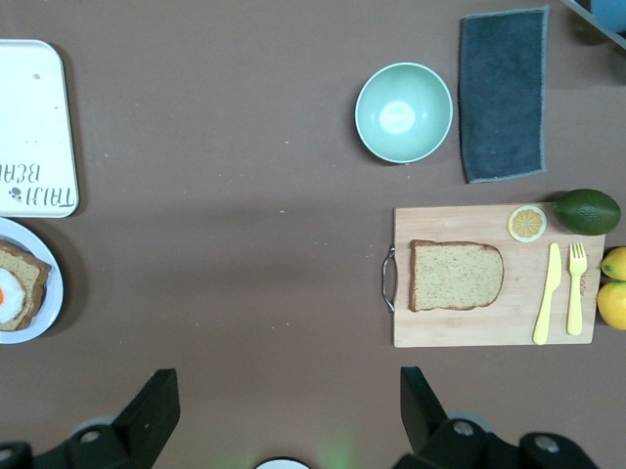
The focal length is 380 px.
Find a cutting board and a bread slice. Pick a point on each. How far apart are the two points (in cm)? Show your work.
Cutting board: pixel (525, 283), depth ≈ 61.1 cm
Bread slice: pixel (456, 276), depth ≈ 61.1 cm
Gap in the image plane ≈ 11.4 cm
Depth gap = 61.1 - 61.1 = 0.0 cm
Distance = √(gap in the image plane² + depth gap²) = √(11.4² + 0.0²) = 11.4 cm
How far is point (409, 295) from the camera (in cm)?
62.2
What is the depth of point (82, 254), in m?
0.63
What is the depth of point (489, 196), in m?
0.59
